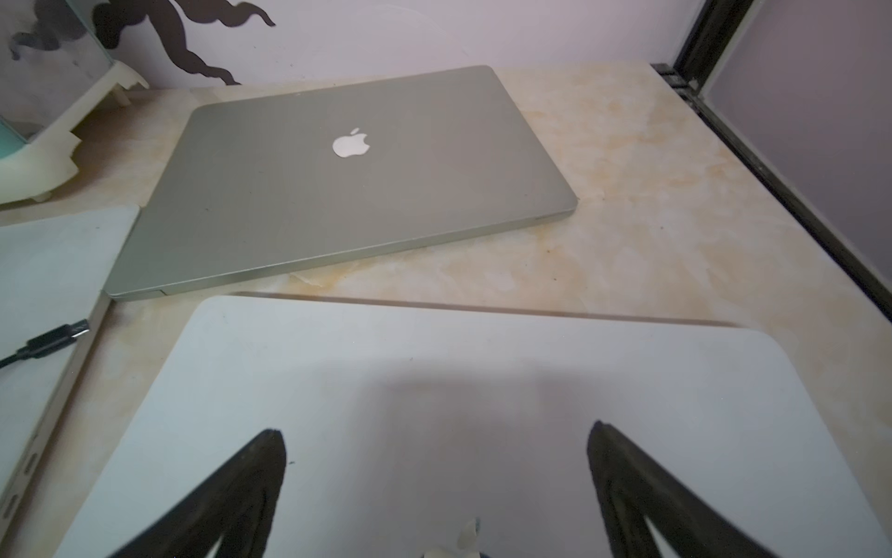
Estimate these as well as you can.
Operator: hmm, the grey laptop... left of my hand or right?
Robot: left
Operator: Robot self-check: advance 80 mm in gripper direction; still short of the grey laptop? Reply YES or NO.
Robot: YES
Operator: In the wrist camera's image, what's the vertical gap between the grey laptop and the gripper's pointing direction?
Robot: up by 27 mm
